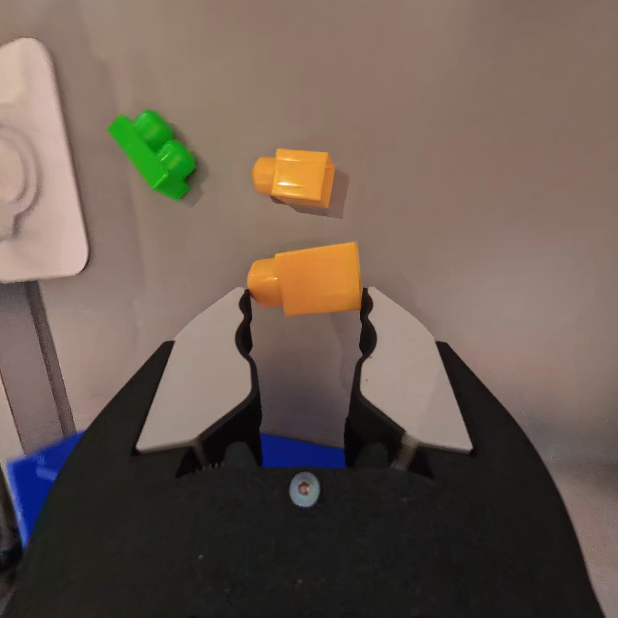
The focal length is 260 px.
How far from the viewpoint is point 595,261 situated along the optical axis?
0.174m

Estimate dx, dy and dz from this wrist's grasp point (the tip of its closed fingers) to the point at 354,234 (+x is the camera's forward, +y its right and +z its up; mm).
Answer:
(67, 38, 51)

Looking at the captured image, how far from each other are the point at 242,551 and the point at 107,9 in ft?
1.302

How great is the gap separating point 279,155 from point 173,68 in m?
0.146

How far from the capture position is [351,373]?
230mm

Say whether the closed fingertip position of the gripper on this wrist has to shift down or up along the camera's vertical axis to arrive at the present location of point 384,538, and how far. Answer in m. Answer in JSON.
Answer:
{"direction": "down", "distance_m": 0.048}

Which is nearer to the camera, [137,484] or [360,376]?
[137,484]

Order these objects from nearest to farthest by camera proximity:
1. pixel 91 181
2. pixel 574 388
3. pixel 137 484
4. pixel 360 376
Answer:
pixel 137 484
pixel 360 376
pixel 574 388
pixel 91 181

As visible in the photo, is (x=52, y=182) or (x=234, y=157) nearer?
(x=234, y=157)

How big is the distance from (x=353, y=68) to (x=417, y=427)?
0.242 metres

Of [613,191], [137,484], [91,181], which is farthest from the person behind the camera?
[91,181]

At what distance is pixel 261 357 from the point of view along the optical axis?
0.250 m

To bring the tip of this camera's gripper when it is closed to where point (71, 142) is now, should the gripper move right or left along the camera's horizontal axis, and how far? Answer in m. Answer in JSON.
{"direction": "left", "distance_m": 0.240}

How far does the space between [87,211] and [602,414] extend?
487 mm

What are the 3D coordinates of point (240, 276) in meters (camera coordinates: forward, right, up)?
(0.242, -0.064, 0.031)

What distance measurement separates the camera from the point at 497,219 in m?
0.184

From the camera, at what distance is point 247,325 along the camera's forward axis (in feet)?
0.329

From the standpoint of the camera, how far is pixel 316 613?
1.43 inches

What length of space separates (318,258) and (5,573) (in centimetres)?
176.8

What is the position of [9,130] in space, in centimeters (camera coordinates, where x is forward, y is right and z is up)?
(26.9, -31.1, 18.5)

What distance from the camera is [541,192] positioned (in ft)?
0.574

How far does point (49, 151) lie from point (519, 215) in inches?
17.08

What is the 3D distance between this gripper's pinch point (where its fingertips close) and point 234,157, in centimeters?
15.9

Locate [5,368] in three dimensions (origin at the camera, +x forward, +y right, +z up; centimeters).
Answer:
(35.2, -41.2, -8.0)

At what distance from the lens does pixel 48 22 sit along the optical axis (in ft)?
0.811

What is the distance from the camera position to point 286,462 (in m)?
0.220
